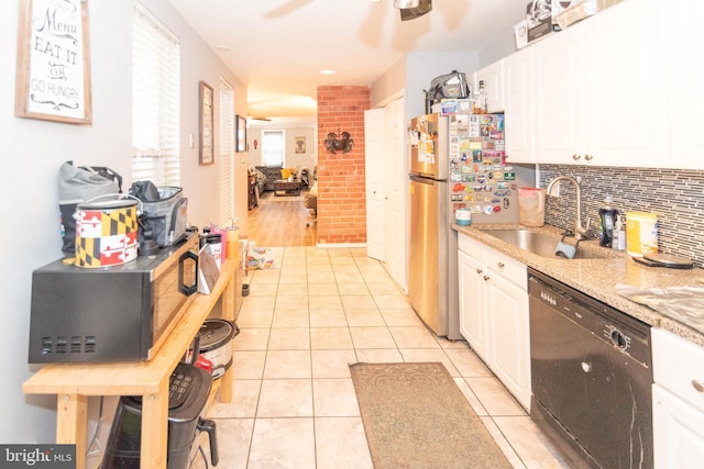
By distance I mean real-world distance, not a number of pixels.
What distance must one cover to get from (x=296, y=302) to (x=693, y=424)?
3183mm

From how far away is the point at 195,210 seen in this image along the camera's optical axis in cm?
332

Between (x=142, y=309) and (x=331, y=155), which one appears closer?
(x=142, y=309)

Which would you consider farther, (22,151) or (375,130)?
(375,130)

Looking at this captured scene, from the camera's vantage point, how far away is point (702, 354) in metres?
1.08

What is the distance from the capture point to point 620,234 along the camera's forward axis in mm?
2119

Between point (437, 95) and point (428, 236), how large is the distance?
1167 millimetres

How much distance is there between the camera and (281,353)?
2.90m

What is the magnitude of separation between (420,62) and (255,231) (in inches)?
189

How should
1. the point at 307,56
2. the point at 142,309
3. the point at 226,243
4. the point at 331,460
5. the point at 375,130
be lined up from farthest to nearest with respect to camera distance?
the point at 375,130
the point at 307,56
the point at 226,243
the point at 331,460
the point at 142,309

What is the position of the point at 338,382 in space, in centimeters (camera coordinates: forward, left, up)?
(251, 8, -90)

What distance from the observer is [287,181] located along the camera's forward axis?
44.2ft

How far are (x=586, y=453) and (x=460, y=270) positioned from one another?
1.52 metres

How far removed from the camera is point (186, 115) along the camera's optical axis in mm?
2977

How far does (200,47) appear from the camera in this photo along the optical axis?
339 centimetres

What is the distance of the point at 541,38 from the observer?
2393mm

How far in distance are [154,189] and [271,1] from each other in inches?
68.9

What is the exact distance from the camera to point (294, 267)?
5.20 m

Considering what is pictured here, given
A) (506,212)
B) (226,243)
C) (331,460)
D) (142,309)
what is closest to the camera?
(142,309)

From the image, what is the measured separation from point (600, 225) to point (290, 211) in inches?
342

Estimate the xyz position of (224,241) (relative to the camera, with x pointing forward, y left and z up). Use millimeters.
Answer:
(2471, 761, -40)

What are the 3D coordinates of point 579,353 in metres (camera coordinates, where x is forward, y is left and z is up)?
(1.61, -0.89, -0.46)

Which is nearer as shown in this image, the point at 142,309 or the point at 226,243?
the point at 142,309
